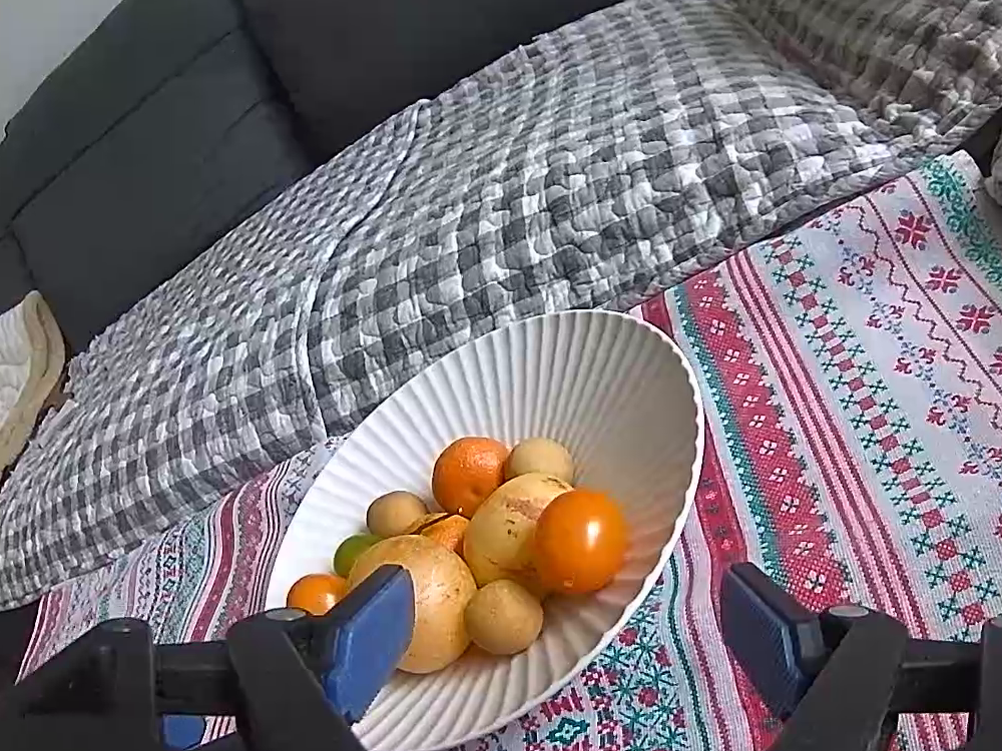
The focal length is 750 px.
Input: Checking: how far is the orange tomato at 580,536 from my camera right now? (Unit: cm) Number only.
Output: 23.2
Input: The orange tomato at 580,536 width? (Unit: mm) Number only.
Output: 30
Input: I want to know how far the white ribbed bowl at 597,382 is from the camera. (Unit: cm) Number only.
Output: 31.7
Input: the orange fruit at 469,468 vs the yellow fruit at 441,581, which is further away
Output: orange fruit
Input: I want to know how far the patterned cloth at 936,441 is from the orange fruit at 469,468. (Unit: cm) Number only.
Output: 18.3
